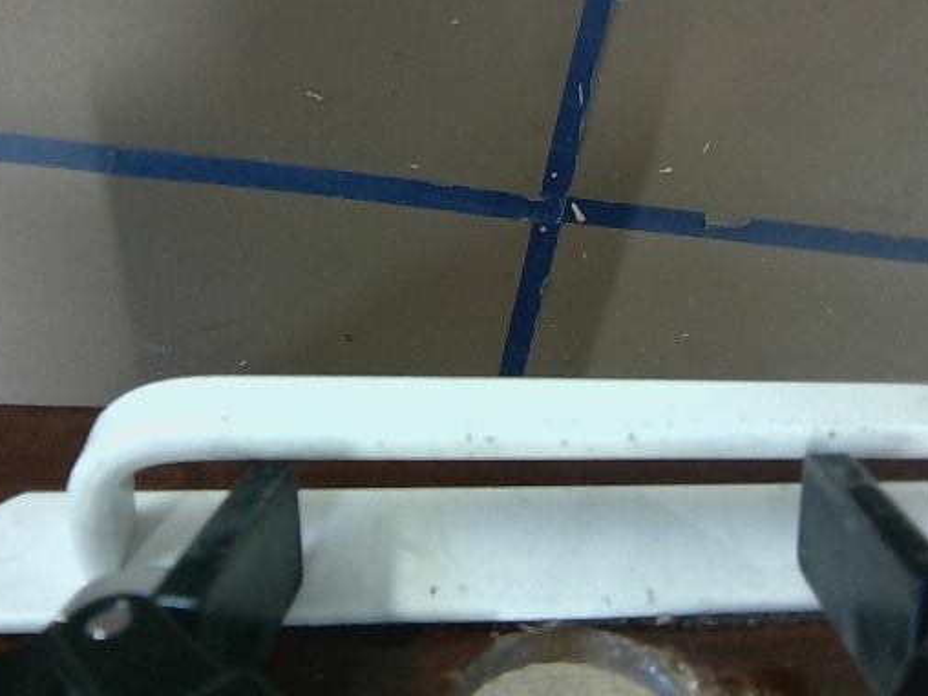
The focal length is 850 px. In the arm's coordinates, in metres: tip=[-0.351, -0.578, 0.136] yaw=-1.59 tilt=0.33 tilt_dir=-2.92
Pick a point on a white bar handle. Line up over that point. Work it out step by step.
White bar handle: pixel (545, 421)
Spot straight below the gripper: (491, 168)
Error right in the picture ≈ -0.001 m
Error up in the picture ≈ 0.018 m (as if seen from straight overhead; perspective puts the point's pixel below the landing spot)
Picture right, in the arm's axes = (cos(yaw), sin(yaw)) = (cos(-1.59), sin(-1.59)) = (-0.019, -1.000)
Picture up, in the arm's axes = (-sin(yaw), cos(yaw)) = (1.000, -0.019)
Move = error right × picture right + error up × picture up = -0.001 × (-0.019, -1.000) + 0.018 × (1.000, -0.019) = (0.018, 0.001) m
New position = tip + move = (-0.351, -0.578) + (0.018, 0.001) = (-0.333, -0.577) m
Distance to move = √(0.018² + 0.001²) = 0.018 m
Already lined up (within 0.02 m)? 0.018 < 0.02, so yes
